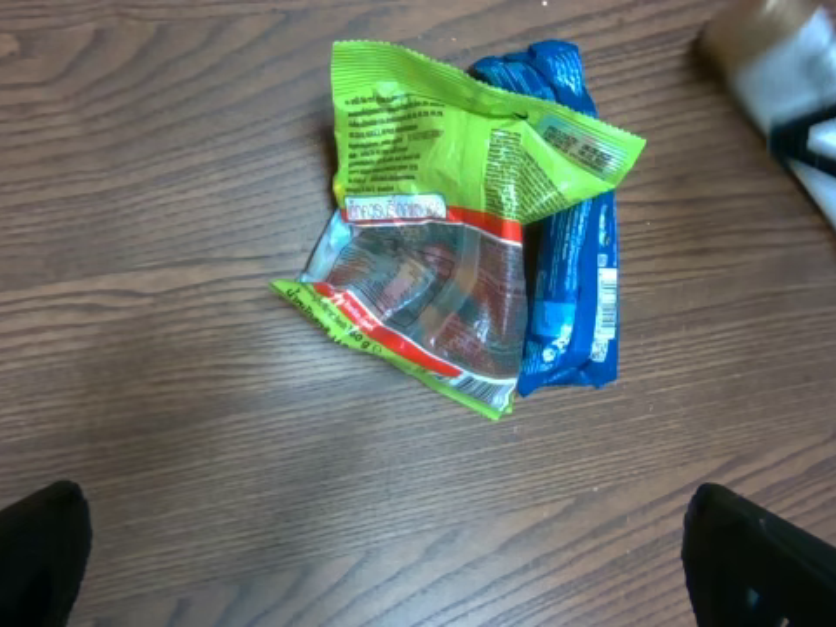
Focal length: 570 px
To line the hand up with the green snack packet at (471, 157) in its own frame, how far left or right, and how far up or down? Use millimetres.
40 mm to the right and 26 mm up

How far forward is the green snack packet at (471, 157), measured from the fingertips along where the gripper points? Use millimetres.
181 mm

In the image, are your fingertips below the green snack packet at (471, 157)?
yes

